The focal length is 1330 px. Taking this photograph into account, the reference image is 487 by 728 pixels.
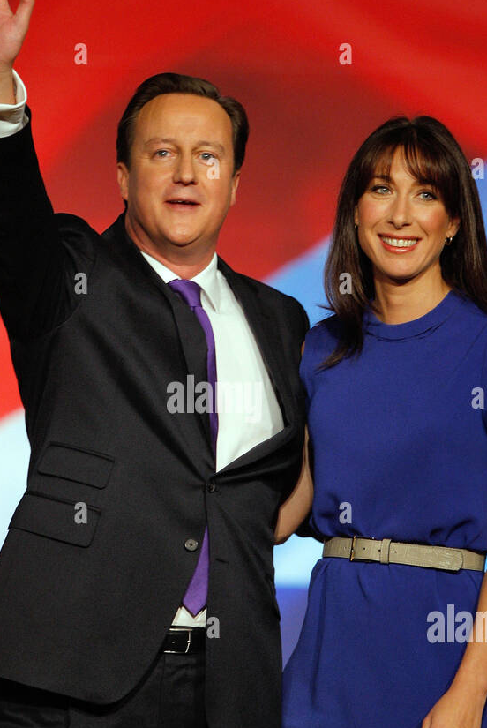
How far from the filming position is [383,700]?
7.01ft

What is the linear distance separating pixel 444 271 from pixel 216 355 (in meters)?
0.43

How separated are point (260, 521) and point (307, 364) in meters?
0.33

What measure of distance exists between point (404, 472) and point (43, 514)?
1.95ft

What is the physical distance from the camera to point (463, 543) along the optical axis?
2.20 meters

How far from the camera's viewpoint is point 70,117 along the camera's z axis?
3.52 m

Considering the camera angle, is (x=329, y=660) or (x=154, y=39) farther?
(x=154, y=39)

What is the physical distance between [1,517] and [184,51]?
1.31m

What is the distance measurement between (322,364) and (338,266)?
0.60 feet

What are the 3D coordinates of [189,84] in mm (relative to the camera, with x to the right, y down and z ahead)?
(-97, -499, 2418)

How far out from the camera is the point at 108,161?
355cm

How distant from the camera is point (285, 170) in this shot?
357 cm

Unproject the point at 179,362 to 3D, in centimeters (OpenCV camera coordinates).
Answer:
(-11, 0, 221)

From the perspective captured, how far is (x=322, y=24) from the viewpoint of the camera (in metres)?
3.57

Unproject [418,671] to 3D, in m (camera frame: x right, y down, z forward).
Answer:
(0.28, 0.50, 2.14)

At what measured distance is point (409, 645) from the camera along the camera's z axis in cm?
214

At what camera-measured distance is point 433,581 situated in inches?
85.1

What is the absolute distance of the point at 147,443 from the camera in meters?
2.14

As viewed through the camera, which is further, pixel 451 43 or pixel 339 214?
pixel 451 43

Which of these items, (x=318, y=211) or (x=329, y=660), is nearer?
(x=329, y=660)

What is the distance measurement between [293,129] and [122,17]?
1.74 feet
